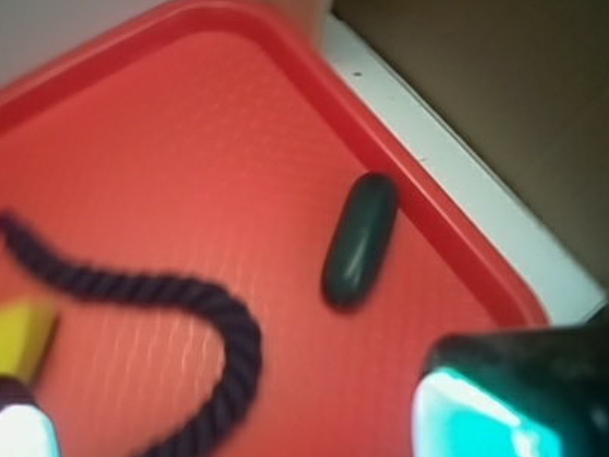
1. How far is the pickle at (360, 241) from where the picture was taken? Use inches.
10.7 inches
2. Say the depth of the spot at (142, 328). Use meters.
0.259 meters
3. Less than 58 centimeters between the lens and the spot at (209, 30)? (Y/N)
Y
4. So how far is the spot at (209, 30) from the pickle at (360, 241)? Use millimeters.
185 millimeters
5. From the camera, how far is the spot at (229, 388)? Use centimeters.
25.2 centimeters
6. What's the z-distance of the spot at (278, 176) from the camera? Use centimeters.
30.1 centimeters
